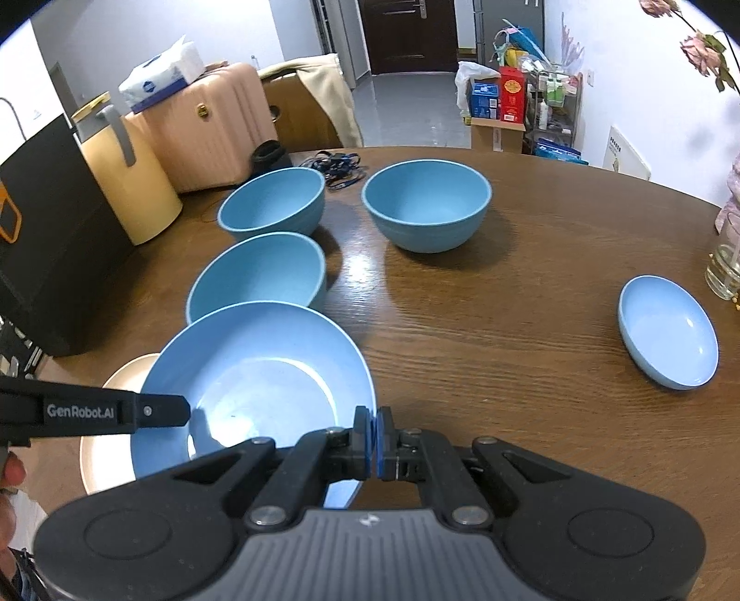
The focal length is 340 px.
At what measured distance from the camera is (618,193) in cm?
44.9

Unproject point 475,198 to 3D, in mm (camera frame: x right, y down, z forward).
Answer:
(126, -165, 383)

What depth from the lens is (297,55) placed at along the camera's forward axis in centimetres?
212.5

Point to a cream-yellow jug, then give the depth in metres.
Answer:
(132,185), 0.467 metres

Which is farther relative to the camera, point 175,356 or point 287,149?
point 287,149

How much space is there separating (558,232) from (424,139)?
2234 millimetres

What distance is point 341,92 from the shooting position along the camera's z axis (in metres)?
0.64

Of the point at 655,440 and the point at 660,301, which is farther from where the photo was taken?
the point at 660,301

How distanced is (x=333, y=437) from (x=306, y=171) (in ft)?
1.43

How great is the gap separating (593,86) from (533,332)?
1.68 meters

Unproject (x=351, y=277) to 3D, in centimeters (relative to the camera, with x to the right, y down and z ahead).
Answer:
(-2.4, -6.7, 40.3)

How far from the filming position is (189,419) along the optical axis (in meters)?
0.18

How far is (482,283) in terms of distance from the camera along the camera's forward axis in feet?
1.22

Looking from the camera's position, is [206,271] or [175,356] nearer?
[175,356]

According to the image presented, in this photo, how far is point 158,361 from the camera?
171mm

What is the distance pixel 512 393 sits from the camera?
292 mm

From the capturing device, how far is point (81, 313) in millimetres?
415

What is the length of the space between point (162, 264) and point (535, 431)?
58.2 cm
